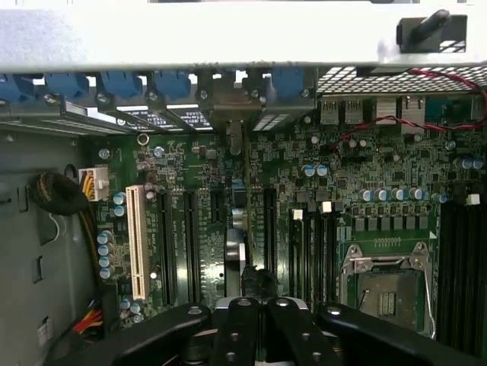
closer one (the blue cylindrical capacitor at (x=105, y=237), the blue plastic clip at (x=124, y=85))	the blue plastic clip
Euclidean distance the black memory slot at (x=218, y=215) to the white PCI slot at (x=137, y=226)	61mm
